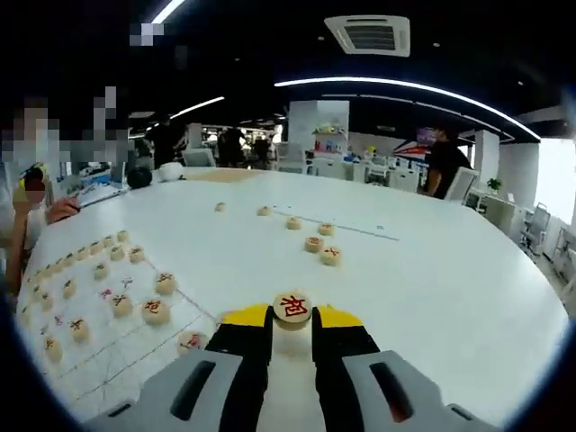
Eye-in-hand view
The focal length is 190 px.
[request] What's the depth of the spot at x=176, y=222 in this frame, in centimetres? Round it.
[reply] about 33 cm
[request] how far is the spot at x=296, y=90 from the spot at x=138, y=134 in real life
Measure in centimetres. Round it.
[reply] about 487 cm
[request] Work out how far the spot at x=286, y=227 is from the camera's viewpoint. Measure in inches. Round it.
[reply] about 13 in
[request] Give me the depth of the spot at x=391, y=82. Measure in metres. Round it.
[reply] about 2.74 m
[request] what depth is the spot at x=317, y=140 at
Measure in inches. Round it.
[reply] about 147 in
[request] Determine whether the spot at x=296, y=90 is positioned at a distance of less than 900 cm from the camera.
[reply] yes
